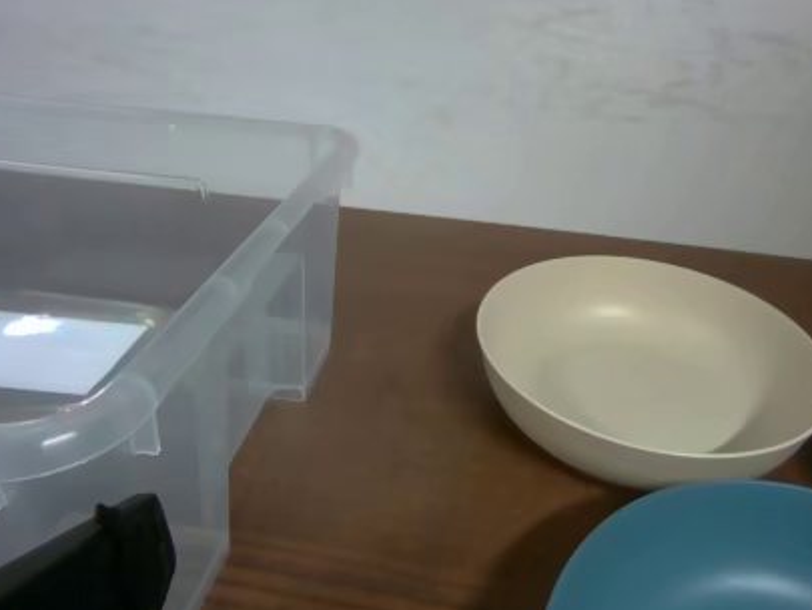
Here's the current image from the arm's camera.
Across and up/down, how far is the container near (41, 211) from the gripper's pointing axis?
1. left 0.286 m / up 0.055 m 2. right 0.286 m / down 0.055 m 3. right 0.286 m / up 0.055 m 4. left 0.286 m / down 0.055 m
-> 4.
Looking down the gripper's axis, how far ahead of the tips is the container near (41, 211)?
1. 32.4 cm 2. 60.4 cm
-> 1.
